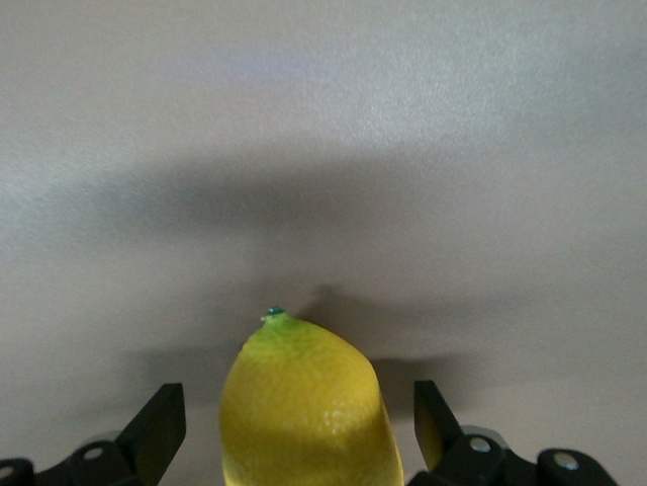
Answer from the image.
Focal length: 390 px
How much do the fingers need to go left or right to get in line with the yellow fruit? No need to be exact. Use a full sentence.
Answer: Relative to the jaws, the side-to-side position of the yellow fruit is 4 millimetres to the right.
